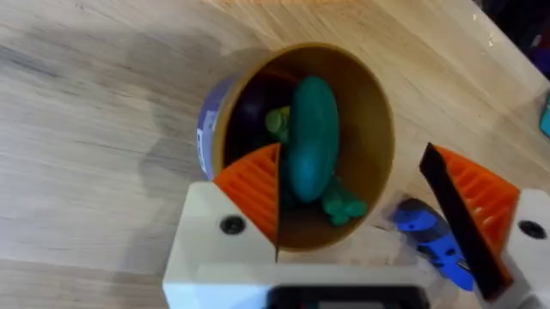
Question: Depth of the spot at pixel (379, 116) from the viewer, in millimeters? Answer in JSON.
Answer: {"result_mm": 230}

Question: Pick the farther one: the spot at pixel (82, 279) or the teal-green vegetable near (311, 136). Answer in JSON.
Answer: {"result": "spot at pixel (82, 279)"}

Question: Between the spot at pixel (375, 181) and the teal-green vegetable near (311, 136), how far is it, in millimeters? Answer in JSON.
Answer: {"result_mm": 81}

Question: distance from camera to the spot at pixel (541, 124), in millimeters? Answer in JSON.
Answer: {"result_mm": 530}

Question: Work out whether the spot at pixel (375, 181) or the spot at pixel (481, 119) is the more distant one. Answer in JSON.
Answer: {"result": "spot at pixel (481, 119)"}

Question: How far off is the spot at pixel (64, 227) from whoever took this picture, in millimeters? Answer in JSON.
Answer: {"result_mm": 217}

